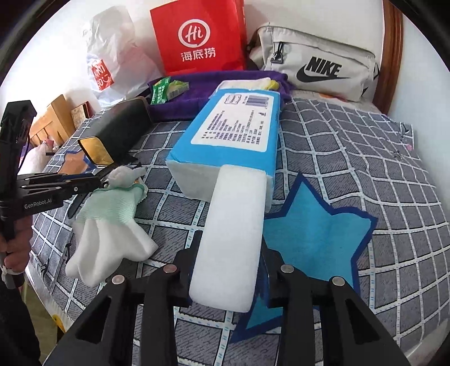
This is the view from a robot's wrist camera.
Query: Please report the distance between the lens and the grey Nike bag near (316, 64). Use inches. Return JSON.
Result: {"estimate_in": 11.3}
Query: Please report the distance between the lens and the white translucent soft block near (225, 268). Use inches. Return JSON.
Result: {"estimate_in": 2.9}
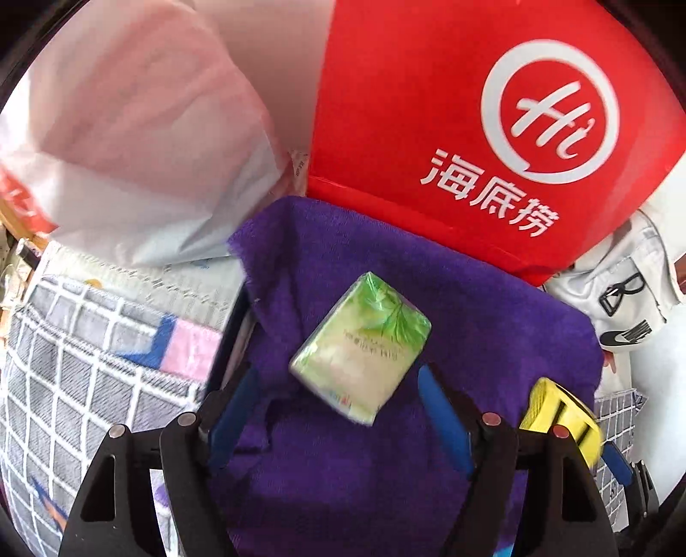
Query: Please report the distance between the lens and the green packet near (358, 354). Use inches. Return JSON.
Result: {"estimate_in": 5.4}
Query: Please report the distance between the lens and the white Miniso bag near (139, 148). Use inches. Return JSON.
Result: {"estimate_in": 2.8}
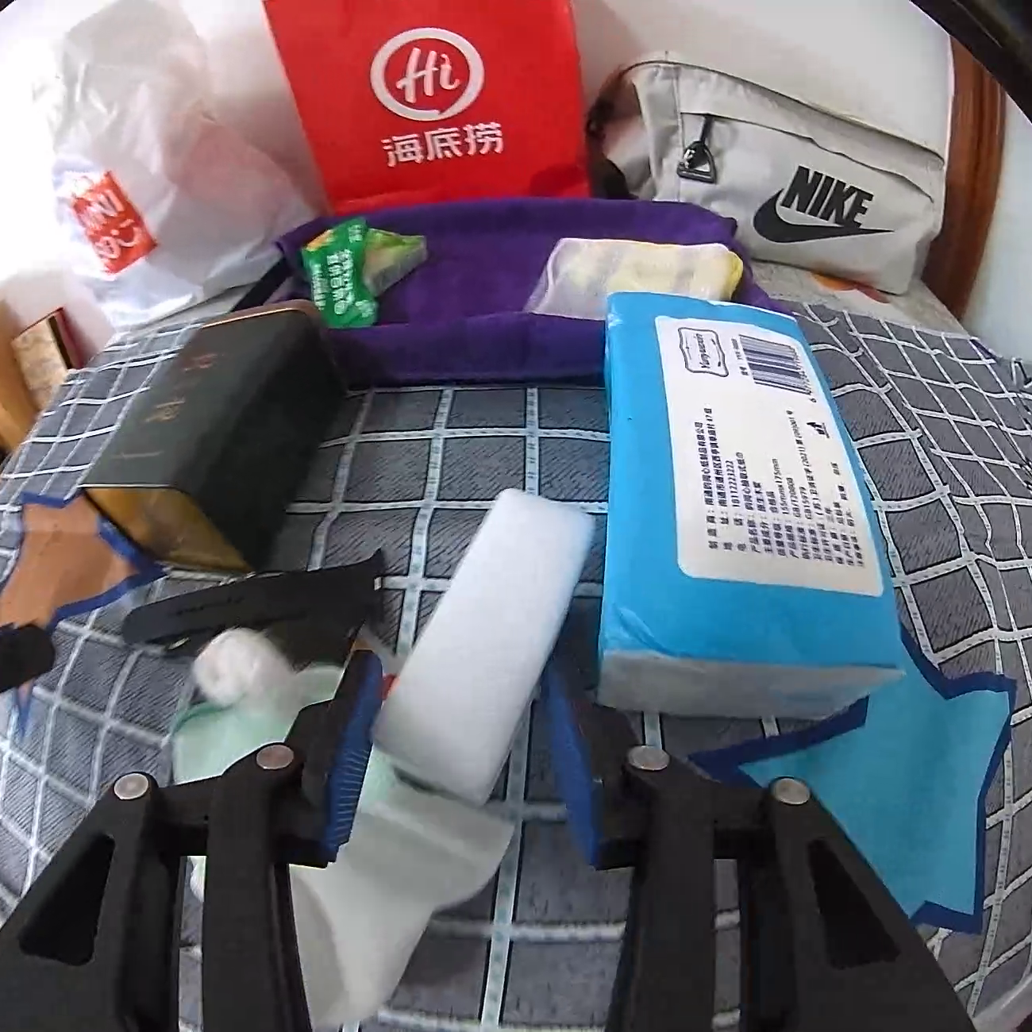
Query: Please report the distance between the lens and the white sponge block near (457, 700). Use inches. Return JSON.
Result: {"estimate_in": 4.2}
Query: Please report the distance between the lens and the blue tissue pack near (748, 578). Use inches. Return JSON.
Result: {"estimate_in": 4.1}
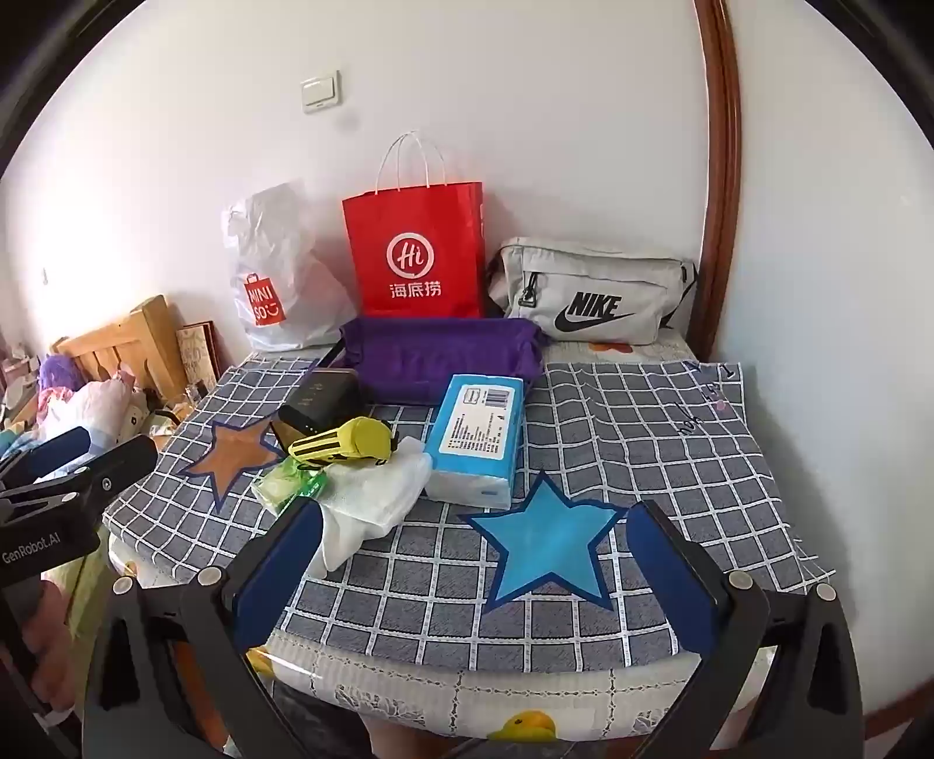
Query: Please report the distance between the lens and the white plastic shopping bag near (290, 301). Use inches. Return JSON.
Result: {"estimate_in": 22.1}
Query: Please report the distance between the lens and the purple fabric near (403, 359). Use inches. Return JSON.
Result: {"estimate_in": 23.3}
